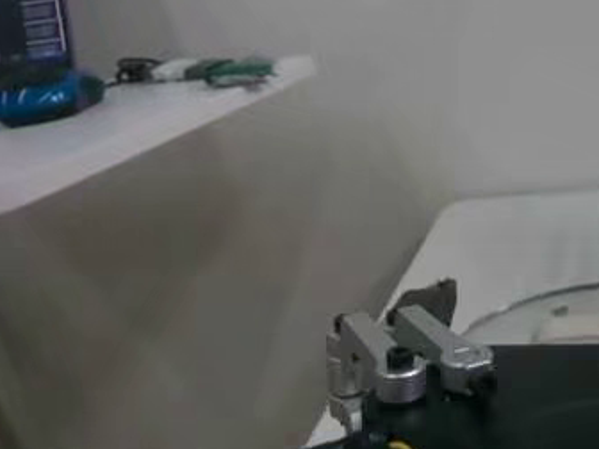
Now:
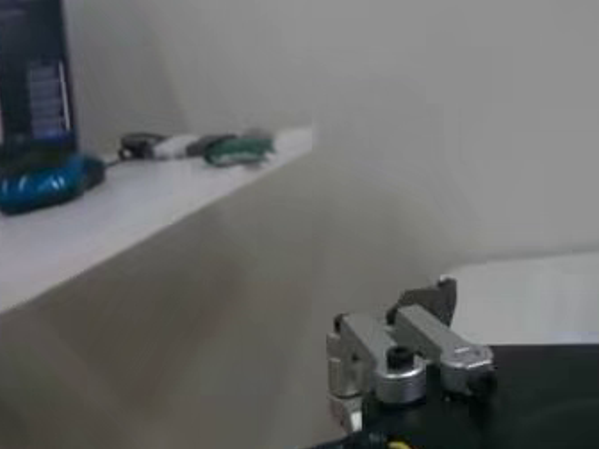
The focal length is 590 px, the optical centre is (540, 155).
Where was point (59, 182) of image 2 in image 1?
[58, 96]
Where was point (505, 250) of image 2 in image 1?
[502, 187]
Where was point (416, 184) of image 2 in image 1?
[415, 118]
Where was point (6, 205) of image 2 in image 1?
[6, 117]
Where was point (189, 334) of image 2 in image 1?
[190, 261]
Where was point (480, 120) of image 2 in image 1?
[480, 55]
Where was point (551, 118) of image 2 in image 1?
[552, 55]
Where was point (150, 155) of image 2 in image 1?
[148, 78]
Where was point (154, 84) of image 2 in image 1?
[150, 10]
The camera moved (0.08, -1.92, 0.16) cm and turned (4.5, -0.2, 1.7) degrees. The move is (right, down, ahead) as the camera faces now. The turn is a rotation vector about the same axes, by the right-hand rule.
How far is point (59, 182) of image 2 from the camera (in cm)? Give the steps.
Same point in image 1: (58, 96)
Lens distortion: too large to triangulate
Depth by eye ≈ 43.7 cm
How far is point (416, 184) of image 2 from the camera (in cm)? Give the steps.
Same point in image 1: (415, 118)
Lens distortion: small
With the camera's turn undone = (415, 118) rotated by (-4.5, 0.2, -1.7) degrees = (417, 168)
Disparity in y = 168 − 184 = -16 px
Pixels from centre = 168 − 155 = 13 px
Depth = (focal length × move down − pixels from centre × move ahead) / disparity = (590 × (-1.92) − 13 × 0.16) / (-16) = (-1132.8 − 2.08) / (-16) = -1134.88 / (-16) = 70.9 cm
